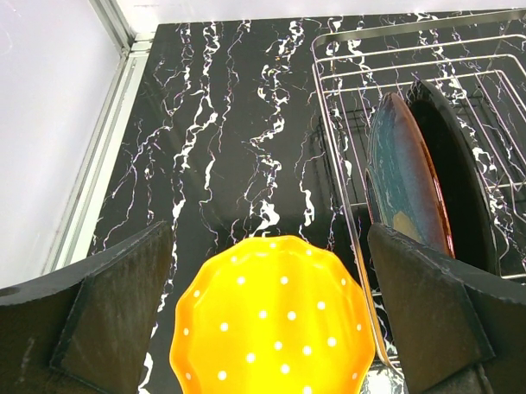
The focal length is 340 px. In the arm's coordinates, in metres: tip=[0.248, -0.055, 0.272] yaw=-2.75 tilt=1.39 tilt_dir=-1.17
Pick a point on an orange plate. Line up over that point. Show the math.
Orange plate: pixel (271, 315)
Going straight down, the gripper lands at: (290, 317)
Offset right in the picture ≈ -0.019 m
Offset up in the picture ≈ 0.001 m
Picture right, in the arm's axes = (cos(yaw), sin(yaw)) = (cos(-2.75), sin(-2.75)) = (-0.924, -0.382)
Picture up, in the arm's axes = (-sin(yaw), cos(yaw)) = (0.382, -0.924)
Move = offset right × picture right + offset up × picture up = -0.019 × (-0.924, -0.382) + 0.001 × (0.382, -0.924) = (0.018, 0.006) m
Goal = tip + move = (0.248, -0.055) + (0.018, 0.006) = (0.266, -0.049) m
Length of the move = √(0.018² + 0.006²) = 0.019 m
Lined up before the move (within 0.02 m)? 0.019 < 0.02, so yes
